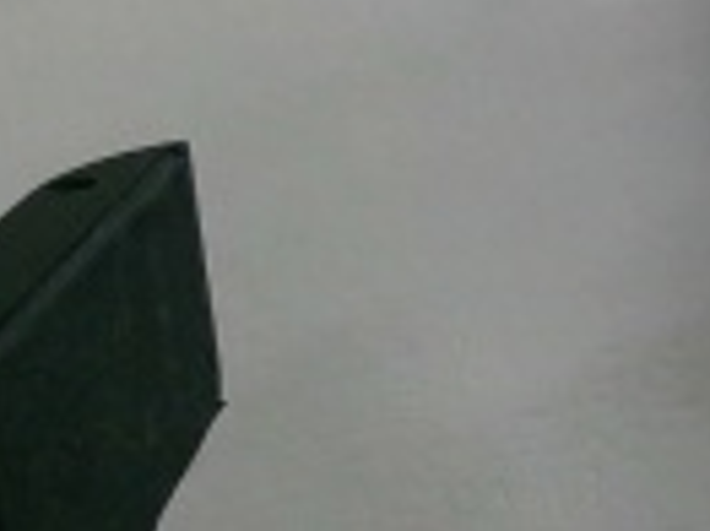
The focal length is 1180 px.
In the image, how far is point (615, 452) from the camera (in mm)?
155

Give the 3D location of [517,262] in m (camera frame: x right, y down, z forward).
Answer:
(0.024, 0.000, 0.170)

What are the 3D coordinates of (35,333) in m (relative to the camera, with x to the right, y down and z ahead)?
(-0.020, 0.004, 0.080)

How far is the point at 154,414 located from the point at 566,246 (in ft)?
0.290

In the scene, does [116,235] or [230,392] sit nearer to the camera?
[116,235]

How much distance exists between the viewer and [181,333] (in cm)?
10.3

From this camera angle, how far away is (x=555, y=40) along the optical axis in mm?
191

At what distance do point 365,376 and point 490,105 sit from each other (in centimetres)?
5.0

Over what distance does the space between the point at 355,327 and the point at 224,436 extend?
0.023 metres

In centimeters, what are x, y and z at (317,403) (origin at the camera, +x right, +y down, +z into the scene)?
(-0.4, 1.8, 15.9)

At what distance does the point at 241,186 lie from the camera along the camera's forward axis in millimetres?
177

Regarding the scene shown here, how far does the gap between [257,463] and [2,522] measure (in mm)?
80

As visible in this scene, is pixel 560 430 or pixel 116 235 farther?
pixel 560 430

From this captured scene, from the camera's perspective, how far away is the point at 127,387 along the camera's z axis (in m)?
0.093

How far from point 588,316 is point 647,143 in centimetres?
3.3

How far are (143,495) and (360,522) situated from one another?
0.059 m

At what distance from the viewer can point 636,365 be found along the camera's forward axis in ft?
0.530

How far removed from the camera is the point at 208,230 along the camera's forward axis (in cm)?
17.4

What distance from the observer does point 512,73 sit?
0.187 m

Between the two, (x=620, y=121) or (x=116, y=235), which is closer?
(x=116, y=235)

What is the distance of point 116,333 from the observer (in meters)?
0.091
